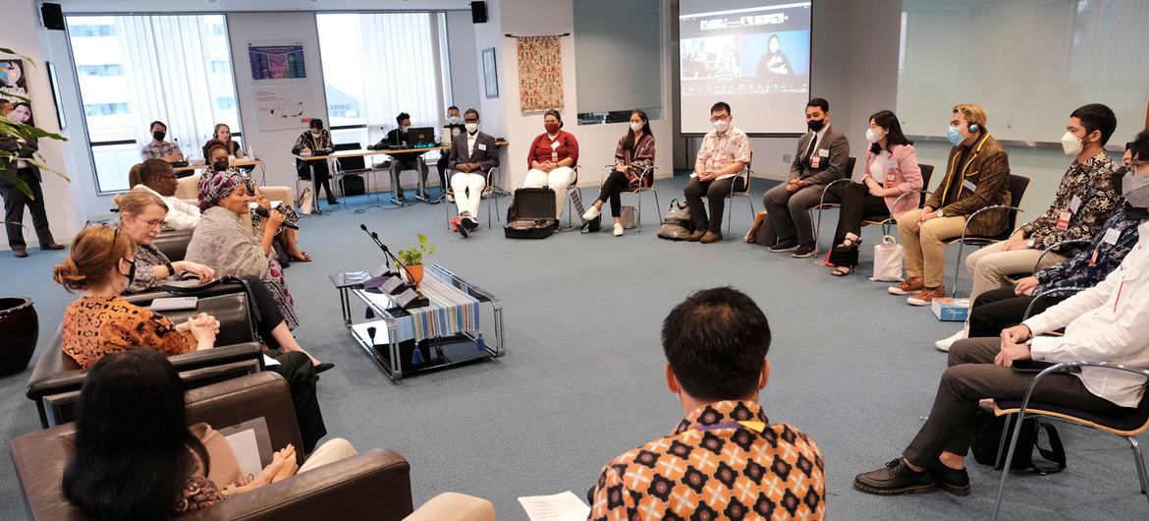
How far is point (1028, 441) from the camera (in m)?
2.79
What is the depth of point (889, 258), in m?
5.32
